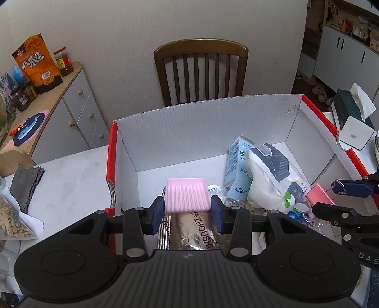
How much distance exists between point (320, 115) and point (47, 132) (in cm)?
62.0

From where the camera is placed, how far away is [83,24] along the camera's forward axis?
52.3 centimetres

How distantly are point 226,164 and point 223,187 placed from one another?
0.042m

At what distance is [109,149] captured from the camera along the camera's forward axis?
168 mm

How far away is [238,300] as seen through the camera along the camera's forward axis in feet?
0.121

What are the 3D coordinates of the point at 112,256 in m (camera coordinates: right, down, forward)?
(-0.028, 0.037, 0.055)

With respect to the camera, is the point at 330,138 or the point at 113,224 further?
the point at 330,138

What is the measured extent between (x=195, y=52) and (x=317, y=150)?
75.1 cm

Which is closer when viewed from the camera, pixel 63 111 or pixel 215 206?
pixel 215 206

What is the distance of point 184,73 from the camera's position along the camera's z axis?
0.850 metres

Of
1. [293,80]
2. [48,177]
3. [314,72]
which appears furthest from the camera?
[314,72]

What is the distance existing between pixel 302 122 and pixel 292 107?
0.031m

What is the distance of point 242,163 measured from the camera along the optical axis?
23.0 centimetres

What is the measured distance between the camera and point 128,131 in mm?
214

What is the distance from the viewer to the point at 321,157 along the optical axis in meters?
0.205

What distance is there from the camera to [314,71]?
69.62 inches

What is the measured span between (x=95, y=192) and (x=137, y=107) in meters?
0.792

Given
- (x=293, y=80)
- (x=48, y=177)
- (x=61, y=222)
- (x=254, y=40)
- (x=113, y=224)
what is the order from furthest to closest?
1. (x=293, y=80)
2. (x=254, y=40)
3. (x=48, y=177)
4. (x=61, y=222)
5. (x=113, y=224)

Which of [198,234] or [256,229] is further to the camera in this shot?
[198,234]

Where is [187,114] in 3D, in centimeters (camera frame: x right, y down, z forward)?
(0.0, -5.4, 21.6)

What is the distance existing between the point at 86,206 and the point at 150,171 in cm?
12.1

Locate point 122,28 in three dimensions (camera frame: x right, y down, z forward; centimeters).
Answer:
(-29.4, -58.5, 60.3)

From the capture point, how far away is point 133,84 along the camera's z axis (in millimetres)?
847
